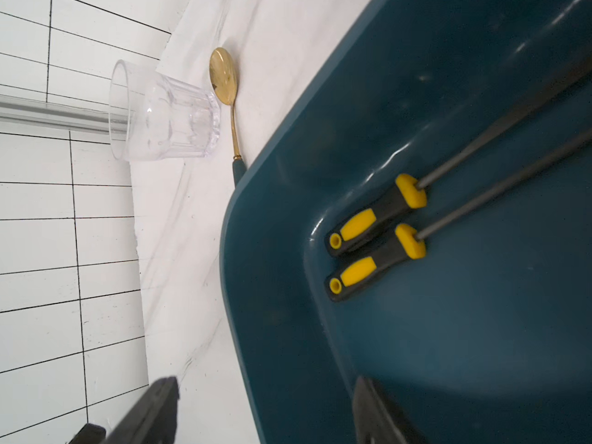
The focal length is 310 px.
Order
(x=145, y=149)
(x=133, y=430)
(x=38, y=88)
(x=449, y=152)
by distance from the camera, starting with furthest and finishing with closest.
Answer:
(x=38, y=88)
(x=145, y=149)
(x=449, y=152)
(x=133, y=430)

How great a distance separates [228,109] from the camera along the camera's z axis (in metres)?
0.304

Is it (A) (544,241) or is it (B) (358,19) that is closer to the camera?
(B) (358,19)

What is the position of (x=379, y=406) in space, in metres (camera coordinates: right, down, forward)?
(0.022, 0.046, 0.086)

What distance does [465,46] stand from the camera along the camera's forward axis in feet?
0.411

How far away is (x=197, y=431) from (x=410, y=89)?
0.408 m

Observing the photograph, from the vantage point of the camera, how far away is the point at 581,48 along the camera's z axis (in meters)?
0.115

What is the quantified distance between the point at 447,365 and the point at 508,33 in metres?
0.132

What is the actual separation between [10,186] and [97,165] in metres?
0.141

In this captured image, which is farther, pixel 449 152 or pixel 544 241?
pixel 449 152

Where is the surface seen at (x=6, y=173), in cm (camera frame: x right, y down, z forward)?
(-49.6, -7.7, 48.1)

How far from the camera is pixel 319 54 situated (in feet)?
0.694

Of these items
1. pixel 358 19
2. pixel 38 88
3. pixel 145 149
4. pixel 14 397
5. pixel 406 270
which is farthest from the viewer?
pixel 38 88

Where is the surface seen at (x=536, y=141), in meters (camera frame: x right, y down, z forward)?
(0.090, -0.028, 0.126)

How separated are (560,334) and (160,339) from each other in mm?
475

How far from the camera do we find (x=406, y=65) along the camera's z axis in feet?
0.400

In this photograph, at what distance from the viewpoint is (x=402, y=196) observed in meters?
0.156

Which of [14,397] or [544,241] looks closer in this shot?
[544,241]

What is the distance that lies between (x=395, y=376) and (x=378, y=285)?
0.045m

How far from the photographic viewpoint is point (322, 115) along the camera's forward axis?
12.7cm

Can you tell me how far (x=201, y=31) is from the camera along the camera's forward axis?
34.2cm

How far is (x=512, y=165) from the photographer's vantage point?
13.2 cm

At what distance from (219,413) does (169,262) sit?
0.653ft
